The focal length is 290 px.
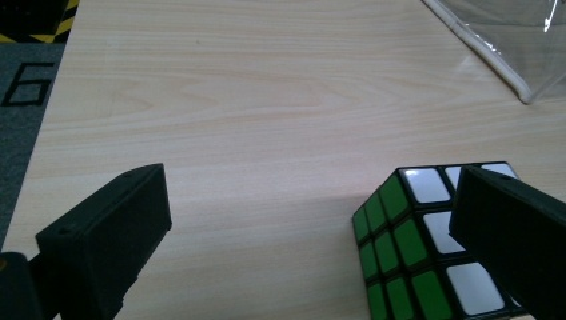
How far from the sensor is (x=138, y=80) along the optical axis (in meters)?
0.197

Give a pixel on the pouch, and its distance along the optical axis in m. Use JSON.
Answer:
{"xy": [513, 46], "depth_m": 0.297}

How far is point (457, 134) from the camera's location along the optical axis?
215mm

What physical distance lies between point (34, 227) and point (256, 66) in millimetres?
168

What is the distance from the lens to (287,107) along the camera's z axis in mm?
204

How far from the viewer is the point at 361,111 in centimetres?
21.3

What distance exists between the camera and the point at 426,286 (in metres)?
0.099

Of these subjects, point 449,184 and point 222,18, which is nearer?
point 449,184

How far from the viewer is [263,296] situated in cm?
13.6

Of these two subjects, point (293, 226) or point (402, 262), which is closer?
point (402, 262)

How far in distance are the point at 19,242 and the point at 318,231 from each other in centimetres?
14.4

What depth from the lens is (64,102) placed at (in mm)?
180

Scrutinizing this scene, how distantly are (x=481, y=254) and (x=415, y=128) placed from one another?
0.151 meters

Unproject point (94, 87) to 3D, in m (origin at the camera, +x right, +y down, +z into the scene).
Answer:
(-0.124, -0.048, 0.189)

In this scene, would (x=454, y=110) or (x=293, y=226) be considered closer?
(x=293, y=226)

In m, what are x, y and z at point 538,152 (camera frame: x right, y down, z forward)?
(0.193, -0.006, 0.217)

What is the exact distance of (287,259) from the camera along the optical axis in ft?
0.483

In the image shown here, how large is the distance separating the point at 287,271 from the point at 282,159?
0.218 ft

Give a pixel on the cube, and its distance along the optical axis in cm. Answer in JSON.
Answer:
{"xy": [413, 254], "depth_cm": 10.6}
